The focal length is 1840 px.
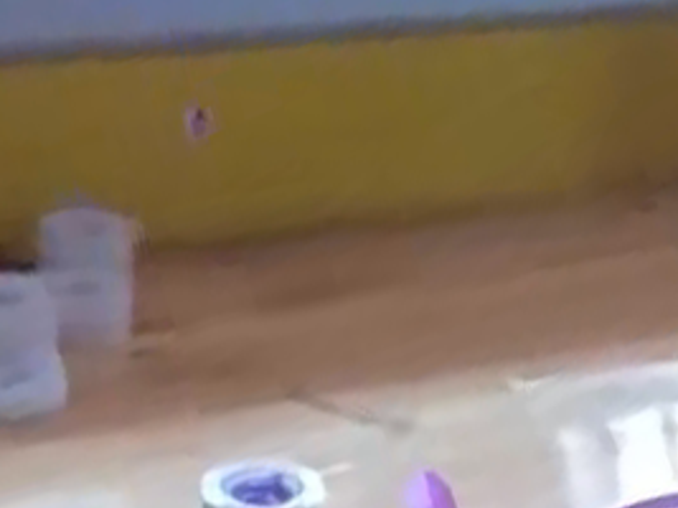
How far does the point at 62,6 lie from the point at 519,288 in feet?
0.83

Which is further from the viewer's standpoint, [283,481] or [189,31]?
[189,31]

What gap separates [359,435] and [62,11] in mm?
239

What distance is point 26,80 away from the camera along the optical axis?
2.985 ft

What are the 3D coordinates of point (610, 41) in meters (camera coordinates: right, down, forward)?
(0.167, -0.131, 1.120)

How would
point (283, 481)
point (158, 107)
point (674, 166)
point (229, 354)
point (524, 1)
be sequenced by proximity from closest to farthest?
point (283, 481)
point (229, 354)
point (158, 107)
point (524, 1)
point (674, 166)

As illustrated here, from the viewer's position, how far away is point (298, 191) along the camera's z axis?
42.14 inches

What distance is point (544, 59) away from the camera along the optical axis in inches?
43.29

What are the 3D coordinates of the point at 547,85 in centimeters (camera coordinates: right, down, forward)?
(12.8, -10.4, 112.4)

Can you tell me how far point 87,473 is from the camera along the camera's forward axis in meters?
0.75

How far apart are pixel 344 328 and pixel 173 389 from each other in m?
0.09

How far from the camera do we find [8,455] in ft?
2.46

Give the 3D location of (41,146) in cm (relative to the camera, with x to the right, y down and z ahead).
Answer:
(-14.9, -5.5, 94.5)

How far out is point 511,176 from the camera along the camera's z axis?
1.17 meters

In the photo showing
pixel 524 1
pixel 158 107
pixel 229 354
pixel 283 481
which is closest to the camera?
pixel 283 481

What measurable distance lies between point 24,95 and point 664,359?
33.7 cm

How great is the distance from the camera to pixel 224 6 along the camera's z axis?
3.031 ft

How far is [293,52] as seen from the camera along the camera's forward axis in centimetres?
96.8

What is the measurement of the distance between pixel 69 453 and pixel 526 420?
20.1 centimetres

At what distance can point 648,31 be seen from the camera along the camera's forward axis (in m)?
1.13

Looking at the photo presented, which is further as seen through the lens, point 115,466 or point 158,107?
point 158,107

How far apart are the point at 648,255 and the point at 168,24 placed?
0.919 ft
